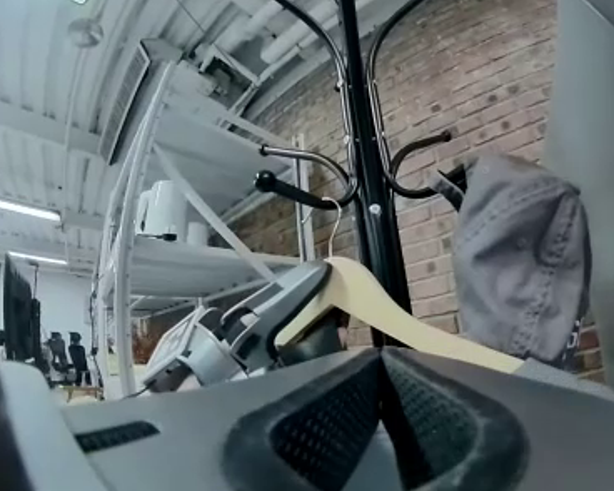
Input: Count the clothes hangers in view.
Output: One hanger
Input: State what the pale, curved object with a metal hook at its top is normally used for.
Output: It is normally used for hanging up clothes.
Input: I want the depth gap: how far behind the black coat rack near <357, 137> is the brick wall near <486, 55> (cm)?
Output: Around 29.2 centimetres, I think.
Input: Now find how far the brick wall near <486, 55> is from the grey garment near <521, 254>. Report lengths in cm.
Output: 91.5 centimetres or so.
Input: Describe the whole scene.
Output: A black coat rack with curved hooks stands in front of a brick wall, holding a pale hanger and a grey cap-like fabric item. To the left is a white shelving unit with a white jug-like container on it, under a white ceiling with pipes and lights. Grey and black parts of the gripper fill the bottom of the view.
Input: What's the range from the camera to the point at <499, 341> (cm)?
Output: The depth is 14.2 centimetres.
